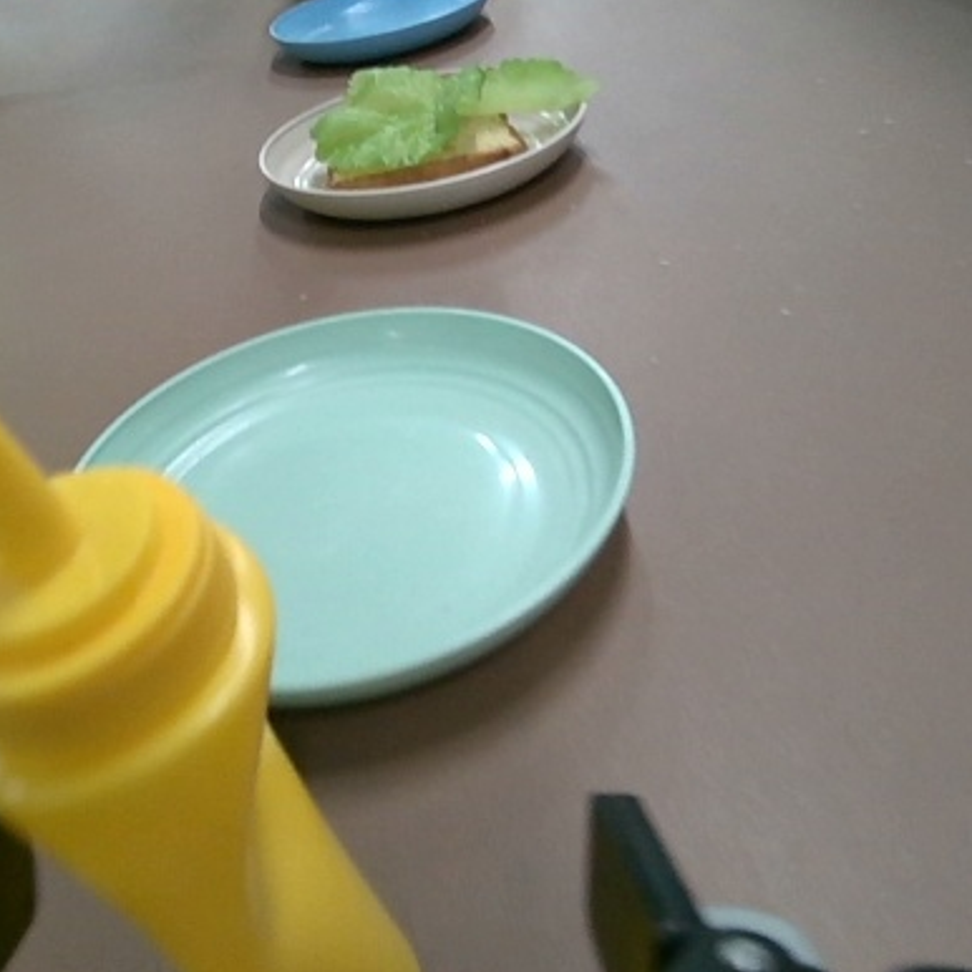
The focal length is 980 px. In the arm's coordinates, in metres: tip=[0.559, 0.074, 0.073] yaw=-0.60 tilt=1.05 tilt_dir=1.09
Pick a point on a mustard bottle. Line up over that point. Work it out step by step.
Mustard bottle: at (94, 620)
Spot straight below the gripper: (319, 814)
Offset right in the image ≈ -0.006 m
Offset up in the image ≈ -0.022 m (measured parallel to the ground, though from here the point appears above the landing spot)
Image right, in the arm's axes = (cos(yaw), sin(yaw)) = (cos(-0.60), sin(-0.60)) = (0.825, -0.565)
Image up, in the arm's axes = (-sin(yaw), cos(yaw)) = (0.565, 0.825)
Move = offset right × image right + offset up × image up = -0.006 × (0.825, -0.565) + (-0.022) × (0.565, 0.825) = (-0.017, -0.015) m
Target = tip + move = (0.559, 0.074) + (-0.017, -0.015) = (0.542, 0.059) m
Distance to move = √((-0.017)² + (-0.015)²) = 0.023 m
Lined up before the move (within 0.02 m)? 0.023 ≥ 0.02, so no
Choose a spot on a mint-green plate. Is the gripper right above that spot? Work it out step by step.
Mint-green plate: at (419, 467)
Spot straight below the gripper: (319, 814)
Offset right in the image ≈ 0.011 m
Offset up in the image ≈ 0.186 m
Image right, in the arm's axes = (cos(yaw), sin(yaw)) = (cos(-0.60), sin(-0.60)) = (0.825, -0.565)
Image up, in the arm's axes = (-sin(yaw), cos(yaw)) = (0.565, 0.825)
Move = offset right × image right + offset up × image up = 0.011 × (0.825, -0.565) + 0.186 × (0.565, 0.825) = (0.114, 0.147) m
Target = tip + move = (0.559, 0.074) + (0.114, 0.147) = (0.673, 0.221) m
Distance to move = √(0.114² + 0.147²) = 0.186 m
Lined up (within 0.02 m)? 0.186 ≥ 0.02, so no
